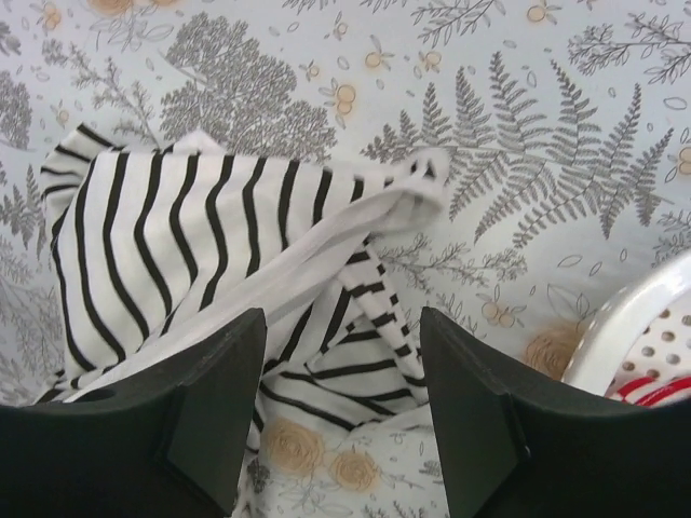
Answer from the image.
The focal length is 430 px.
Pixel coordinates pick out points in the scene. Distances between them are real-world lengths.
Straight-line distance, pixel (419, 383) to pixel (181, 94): 0.230 m.
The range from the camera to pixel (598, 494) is 0.049 m.
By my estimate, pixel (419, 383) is 0.218 m from the camera.
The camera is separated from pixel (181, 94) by 0.272 m.
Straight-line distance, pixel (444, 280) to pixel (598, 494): 0.198 m.
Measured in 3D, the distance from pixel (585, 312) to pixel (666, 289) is 0.091 m.
